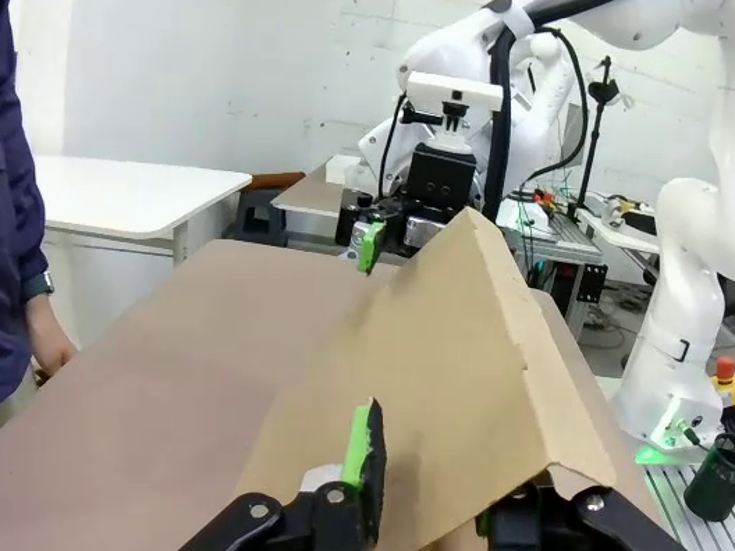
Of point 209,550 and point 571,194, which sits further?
point 571,194

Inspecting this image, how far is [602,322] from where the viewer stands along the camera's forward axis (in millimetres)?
2923

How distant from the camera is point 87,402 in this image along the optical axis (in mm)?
417

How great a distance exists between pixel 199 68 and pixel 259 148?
76.2cm

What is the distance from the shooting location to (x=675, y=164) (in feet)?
9.818

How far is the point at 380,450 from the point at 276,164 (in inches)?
125.89

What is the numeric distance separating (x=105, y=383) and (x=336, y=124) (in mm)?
2833

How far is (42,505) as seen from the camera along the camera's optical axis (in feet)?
0.973

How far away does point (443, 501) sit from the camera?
129mm

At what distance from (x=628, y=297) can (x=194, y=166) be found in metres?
3.080

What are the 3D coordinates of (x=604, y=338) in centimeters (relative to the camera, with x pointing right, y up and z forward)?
(138.0, -36.9, 269.8)

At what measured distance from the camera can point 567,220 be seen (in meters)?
1.974

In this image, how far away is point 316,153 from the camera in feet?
10.345

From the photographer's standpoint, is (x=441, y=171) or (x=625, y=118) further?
(x=625, y=118)

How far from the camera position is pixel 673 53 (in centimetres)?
269.7

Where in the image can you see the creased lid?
[297, 401]

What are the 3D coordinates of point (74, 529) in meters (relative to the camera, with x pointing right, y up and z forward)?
(-0.213, -0.180, 0.286)

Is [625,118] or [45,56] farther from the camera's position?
[625,118]
